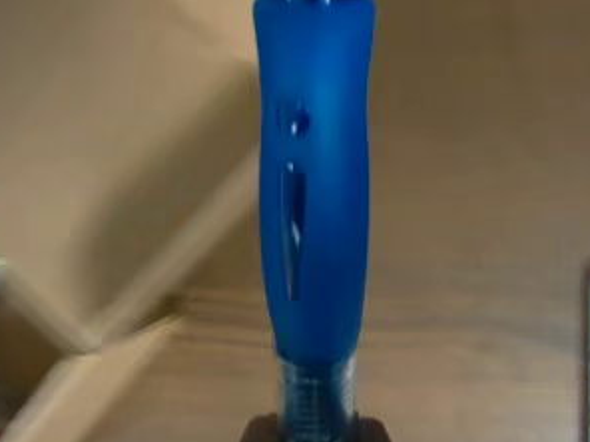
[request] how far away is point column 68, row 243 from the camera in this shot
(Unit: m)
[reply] 0.260
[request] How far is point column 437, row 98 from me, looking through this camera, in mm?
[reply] 307
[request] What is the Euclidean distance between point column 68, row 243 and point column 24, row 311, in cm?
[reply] 11.6
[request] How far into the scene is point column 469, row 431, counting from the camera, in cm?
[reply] 30.7
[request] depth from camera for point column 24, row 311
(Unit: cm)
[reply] 35.3
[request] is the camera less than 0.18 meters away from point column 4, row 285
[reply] no
